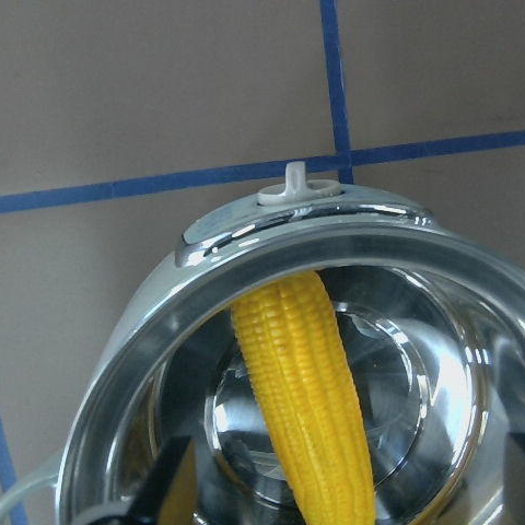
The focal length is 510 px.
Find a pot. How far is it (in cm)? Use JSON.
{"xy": [464, 354], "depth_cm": 28.4}
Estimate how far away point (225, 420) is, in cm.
29.7
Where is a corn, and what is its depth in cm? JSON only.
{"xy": [284, 322], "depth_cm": 23.4}
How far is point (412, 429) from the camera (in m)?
0.313
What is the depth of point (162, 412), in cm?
26.9
